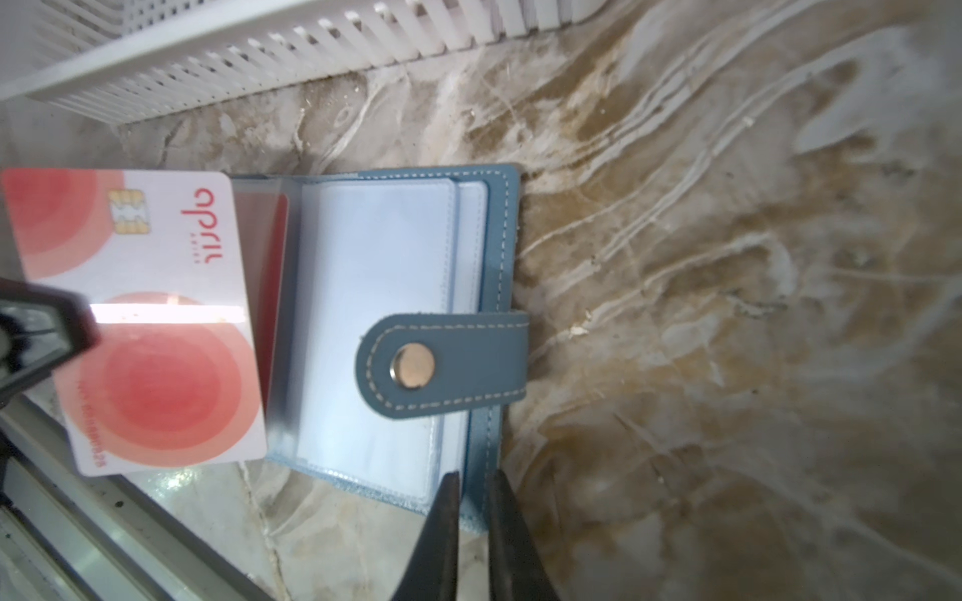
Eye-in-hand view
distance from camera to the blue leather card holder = 11.2 centimeters
